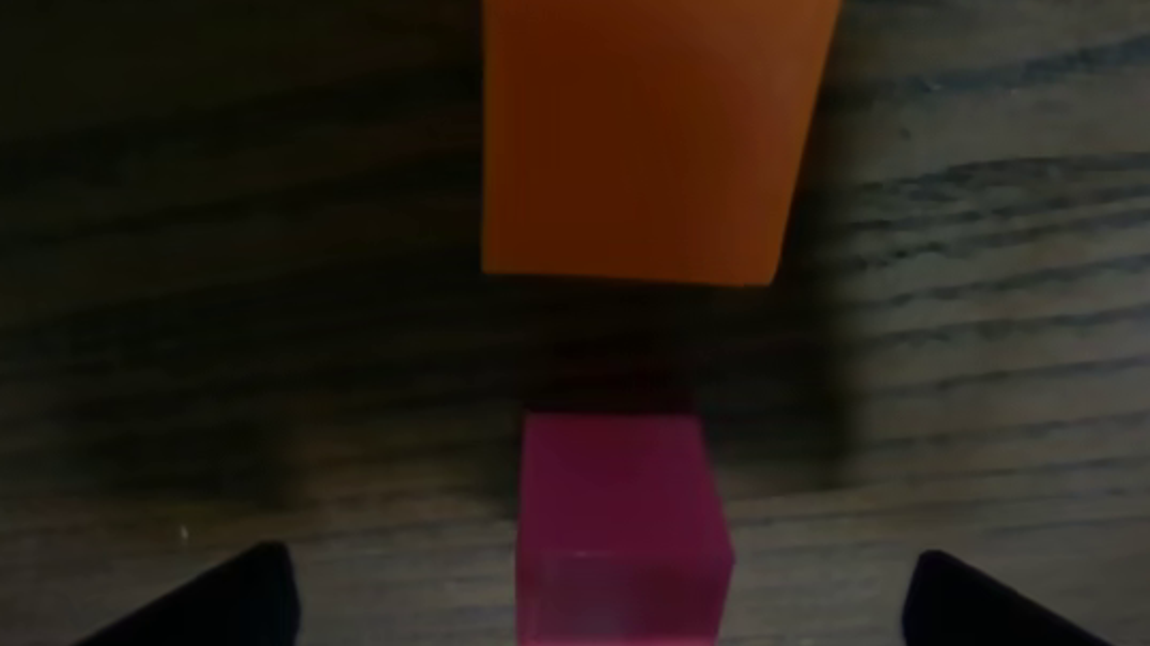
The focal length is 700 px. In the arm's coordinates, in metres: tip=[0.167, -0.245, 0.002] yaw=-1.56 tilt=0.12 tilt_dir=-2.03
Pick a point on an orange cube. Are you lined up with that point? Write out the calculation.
Orange cube: at (657, 114)
Spot straight below the gripper: (593, 591)
Offset right in the picture ≈ 0.006 m
Offset up in the picture ≈ 0.067 m
Picture right, in the arm's axes = (cos(yaw), sin(yaw)) = (cos(-1.56), sin(-1.56)) = (0.011, -1.000)
Picture up, in the arm's axes = (-sin(yaw), cos(yaw)) = (1.000, 0.011)
Move = offset right × picture right + offset up × picture up = 0.006 × (0.011, -1.000) + 0.067 × (1.000, 0.011) = (0.067, -0.005) m
Goal = tip + move = (0.167, -0.245) + (0.067, -0.005) = (0.234, -0.250) m
Length of the move = √(0.067² + (-0.005)²) = 0.067 m
Lined up (within 0.02 m)? 0.067 ≥ 0.02, so no
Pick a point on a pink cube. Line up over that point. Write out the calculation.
Pink cube: at (623, 548)
Spot straight below the gripper: (593, 591)
Offset right in the picture ≈ 0.003 m
Offset up in the picture ≈ 0.016 m
Picture right, in the arm's axes = (cos(yaw), sin(yaw)) = (cos(-1.56), sin(-1.56)) = (0.011, -1.000)
Picture up, in the arm's axes = (-sin(yaw), cos(yaw)) = (1.000, 0.011)
Move = offset right × picture right + offset up × picture up = 0.003 × (0.011, -1.000) + 0.016 × (1.000, 0.011) = (0.016, -0.003) m
Goal = tip + move = (0.167, -0.245) + (0.016, -0.003) = (0.183, -0.248) m
Length of the move = √(0.016² + (-0.003)²) = 0.016 m
Lined up before the move (within 0.02 m)? 0.016 < 0.02, so yes
